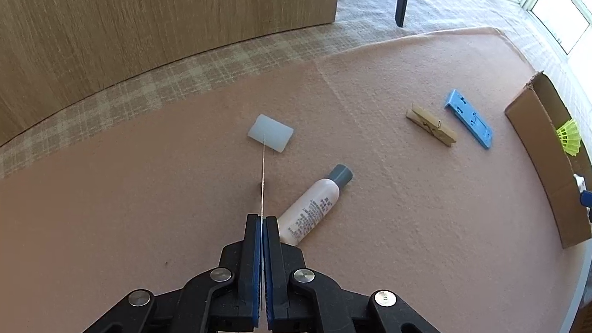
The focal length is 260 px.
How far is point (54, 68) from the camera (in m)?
0.167
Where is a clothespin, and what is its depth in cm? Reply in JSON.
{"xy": [430, 130], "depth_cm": 21.7}
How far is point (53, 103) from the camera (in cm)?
18.9
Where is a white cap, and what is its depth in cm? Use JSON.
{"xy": [271, 138], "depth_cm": 19.2}
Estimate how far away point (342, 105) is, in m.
0.225
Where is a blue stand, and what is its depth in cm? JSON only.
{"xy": [469, 123], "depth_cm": 22.5}
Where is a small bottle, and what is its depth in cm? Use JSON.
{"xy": [312, 205], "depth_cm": 16.3}
